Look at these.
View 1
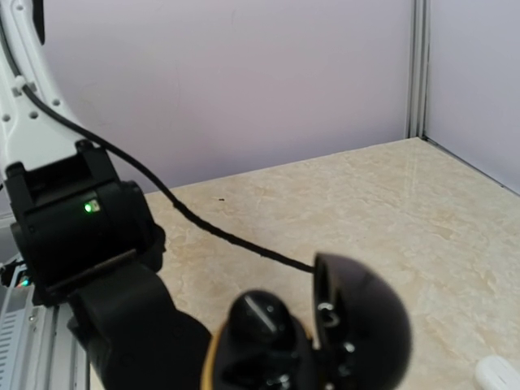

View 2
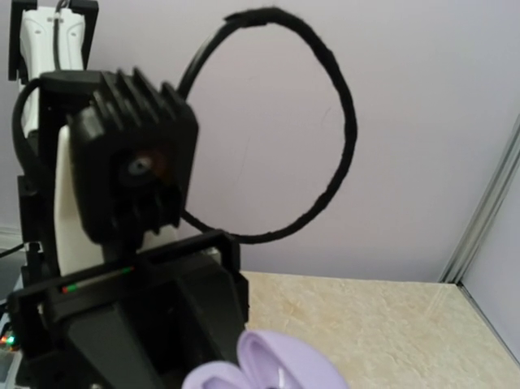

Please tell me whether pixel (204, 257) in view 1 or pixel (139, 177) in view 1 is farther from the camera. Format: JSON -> {"value": "pixel (139, 177) in view 1"}
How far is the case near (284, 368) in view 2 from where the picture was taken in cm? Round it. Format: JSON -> {"value_cm": 11}
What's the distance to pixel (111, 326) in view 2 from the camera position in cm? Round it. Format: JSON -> {"value_cm": 13}
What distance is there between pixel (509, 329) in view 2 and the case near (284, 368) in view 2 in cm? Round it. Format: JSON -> {"value_cm": 81}
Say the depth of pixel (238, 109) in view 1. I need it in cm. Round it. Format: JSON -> {"value_cm": 82}
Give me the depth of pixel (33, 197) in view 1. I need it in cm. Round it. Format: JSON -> {"value_cm": 23}
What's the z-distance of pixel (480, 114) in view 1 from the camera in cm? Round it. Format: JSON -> {"value_cm": 76}
